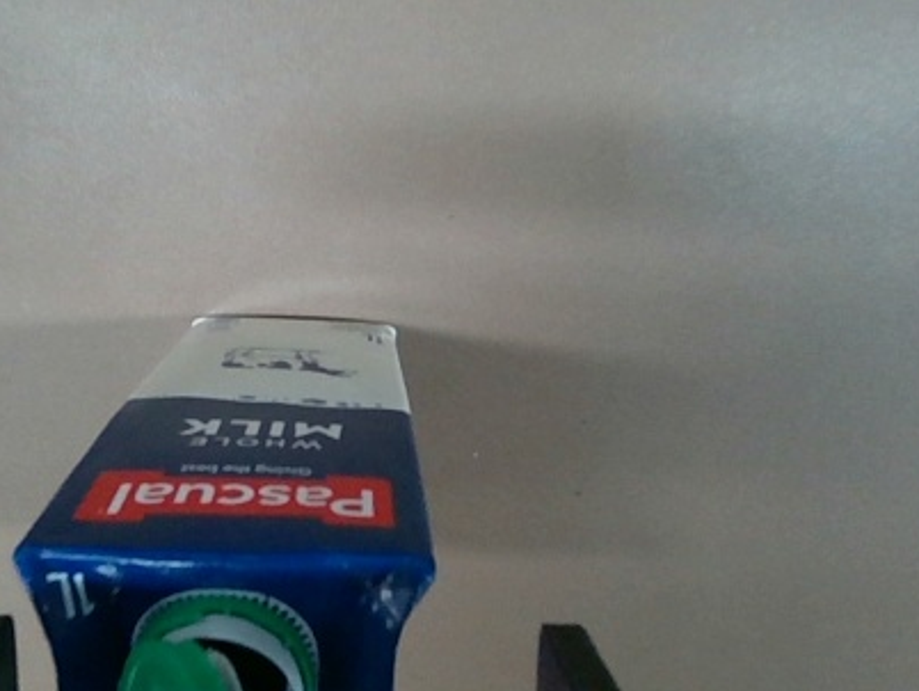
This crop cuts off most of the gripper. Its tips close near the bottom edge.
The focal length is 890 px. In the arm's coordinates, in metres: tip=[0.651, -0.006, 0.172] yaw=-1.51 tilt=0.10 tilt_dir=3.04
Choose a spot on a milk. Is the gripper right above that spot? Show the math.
Milk: at (245, 577)
Spot straight below the gripper: (278, 672)
Error right in the picture ≈ -0.003 m
Error up in the picture ≈ 0.029 m
Picture right, in the arm's axes = (cos(yaw), sin(yaw)) = (cos(-1.51), sin(-1.51)) = (0.061, -0.998)
Picture up, in the arm's axes = (-sin(yaw), cos(yaw)) = (0.998, 0.061)
Move = error right × picture right + error up × picture up = -0.003 × (0.061, -0.998) + 0.029 × (0.998, 0.061) = (0.029, 0.005) m
Target = tip + move = (0.651, -0.006) + (0.029, 0.005) = (0.680, -0.001) m
Length of the move = √(0.029² + 0.005²) = 0.029 m
Lined up (within 0.02 m)? 0.029 ≥ 0.02, so no
